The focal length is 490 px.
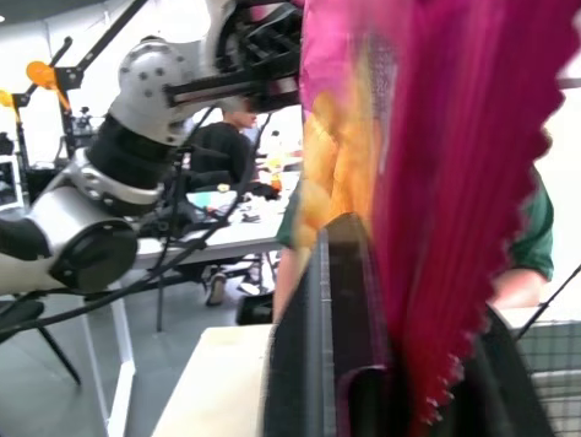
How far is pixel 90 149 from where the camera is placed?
14.31 inches

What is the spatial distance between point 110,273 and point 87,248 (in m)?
0.030

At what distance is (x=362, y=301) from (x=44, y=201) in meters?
0.357

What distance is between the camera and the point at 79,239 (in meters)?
0.355

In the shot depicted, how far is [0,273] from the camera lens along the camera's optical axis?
1.091 feet

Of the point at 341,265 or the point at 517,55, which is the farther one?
the point at 341,265

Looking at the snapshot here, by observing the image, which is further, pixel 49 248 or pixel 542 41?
pixel 49 248

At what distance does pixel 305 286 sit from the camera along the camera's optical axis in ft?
0.235

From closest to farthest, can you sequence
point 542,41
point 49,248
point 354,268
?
1. point 542,41
2. point 354,268
3. point 49,248

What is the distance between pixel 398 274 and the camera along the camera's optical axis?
6.6 cm

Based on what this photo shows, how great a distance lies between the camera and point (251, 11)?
252 millimetres

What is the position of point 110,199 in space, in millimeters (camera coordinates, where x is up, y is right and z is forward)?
(14, -132, 365)

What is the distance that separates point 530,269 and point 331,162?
86.8cm

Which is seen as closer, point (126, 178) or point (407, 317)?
point (407, 317)

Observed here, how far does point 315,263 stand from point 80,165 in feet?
1.094

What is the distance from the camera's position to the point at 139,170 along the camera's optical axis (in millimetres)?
358

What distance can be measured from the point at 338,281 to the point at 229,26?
0.224 meters

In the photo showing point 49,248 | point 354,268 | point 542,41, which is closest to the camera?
point 542,41

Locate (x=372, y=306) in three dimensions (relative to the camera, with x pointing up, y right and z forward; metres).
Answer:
(-0.012, 0.011, 0.064)

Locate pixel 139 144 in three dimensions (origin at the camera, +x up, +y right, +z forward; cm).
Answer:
(5.2, -10.6, 34.7)

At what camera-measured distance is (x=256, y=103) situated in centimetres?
28.3

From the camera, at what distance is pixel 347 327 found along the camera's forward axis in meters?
0.062

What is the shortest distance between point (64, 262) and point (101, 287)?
35 mm
